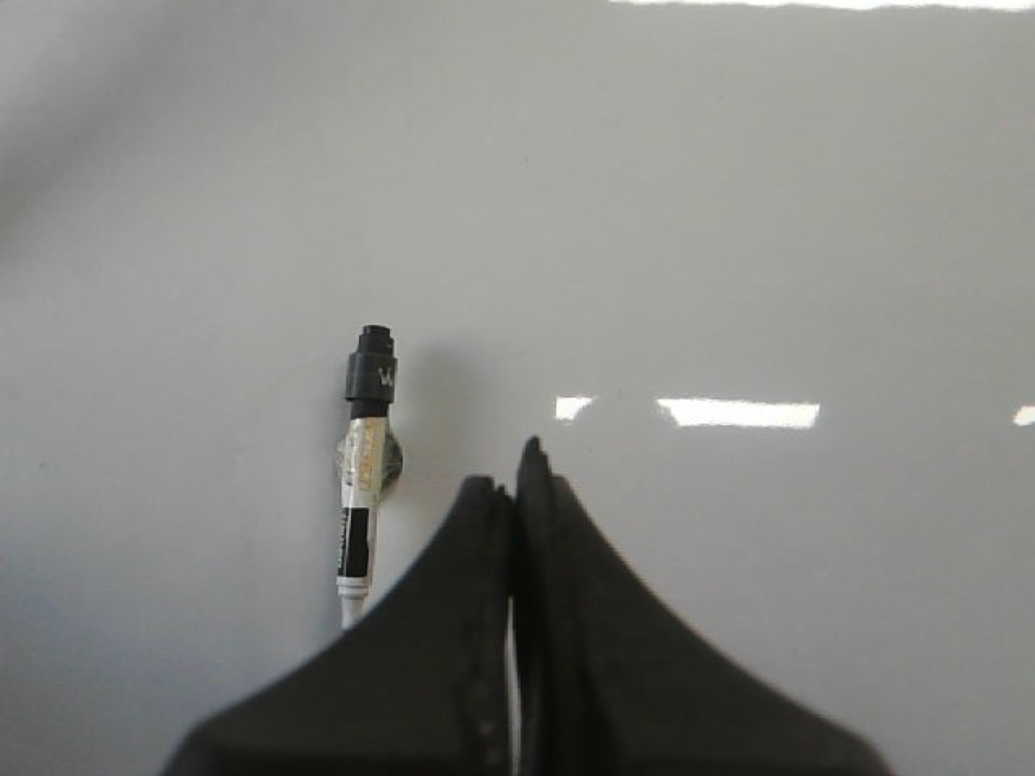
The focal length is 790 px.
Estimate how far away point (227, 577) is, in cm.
35.8
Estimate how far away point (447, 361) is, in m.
0.377
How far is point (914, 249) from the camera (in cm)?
39.0
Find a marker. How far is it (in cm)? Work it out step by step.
Position in the image: (367, 451)
Opposite edges: (367, 594), (371, 326)
Apparent span = sqrt((371 - 367)^2 + (594 - 326)^2) = 268 px
Physical span ≈ 11.8 cm
Depth = focal length * physical span / apparent span = 790 * 11.8 / 268 = 34.8 cm
